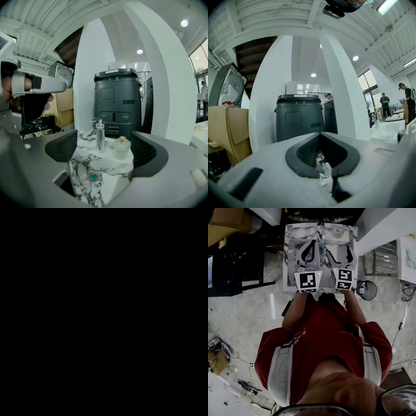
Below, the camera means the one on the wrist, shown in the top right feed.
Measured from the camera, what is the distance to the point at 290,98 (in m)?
0.607

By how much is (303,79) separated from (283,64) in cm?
483.3

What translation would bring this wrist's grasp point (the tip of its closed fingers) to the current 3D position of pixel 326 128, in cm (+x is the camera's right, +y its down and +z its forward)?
(22.3, 36.6, 85.3)

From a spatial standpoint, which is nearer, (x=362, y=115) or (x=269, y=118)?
(x=362, y=115)

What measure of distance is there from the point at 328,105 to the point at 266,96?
869 millimetres

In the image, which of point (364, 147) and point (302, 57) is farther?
point (302, 57)

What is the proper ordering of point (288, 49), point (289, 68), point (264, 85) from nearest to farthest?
point (264, 85) < point (288, 49) < point (289, 68)

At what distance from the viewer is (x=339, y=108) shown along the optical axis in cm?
54.4

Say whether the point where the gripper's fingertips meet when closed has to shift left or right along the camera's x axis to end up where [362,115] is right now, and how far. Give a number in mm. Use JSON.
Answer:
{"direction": "right", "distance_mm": 383}

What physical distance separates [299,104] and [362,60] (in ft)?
19.650

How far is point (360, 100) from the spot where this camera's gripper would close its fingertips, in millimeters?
521

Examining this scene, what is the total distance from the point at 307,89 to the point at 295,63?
2571mm

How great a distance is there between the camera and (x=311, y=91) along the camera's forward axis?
5998 millimetres

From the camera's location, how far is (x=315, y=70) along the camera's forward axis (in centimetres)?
502.5

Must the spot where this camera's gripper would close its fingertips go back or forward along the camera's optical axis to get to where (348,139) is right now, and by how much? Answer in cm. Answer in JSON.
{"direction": "back", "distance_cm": 3.8}

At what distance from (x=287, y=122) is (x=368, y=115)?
748mm

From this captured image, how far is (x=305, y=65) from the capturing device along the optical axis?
453.2 centimetres

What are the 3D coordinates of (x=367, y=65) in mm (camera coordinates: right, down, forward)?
(4547, -3276, 3422)

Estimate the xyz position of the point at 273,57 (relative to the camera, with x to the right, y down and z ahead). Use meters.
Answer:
(-0.559, -0.646, 0.673)

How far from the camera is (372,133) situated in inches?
19.11

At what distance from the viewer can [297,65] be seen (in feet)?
14.678

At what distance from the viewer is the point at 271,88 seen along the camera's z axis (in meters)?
0.777

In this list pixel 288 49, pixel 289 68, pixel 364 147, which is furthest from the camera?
pixel 289 68

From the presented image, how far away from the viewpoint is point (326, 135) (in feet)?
0.311

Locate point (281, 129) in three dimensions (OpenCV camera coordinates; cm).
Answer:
(-29.8, 24.4, 54.5)

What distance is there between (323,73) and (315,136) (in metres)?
6.123

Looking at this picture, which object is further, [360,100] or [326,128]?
[326,128]
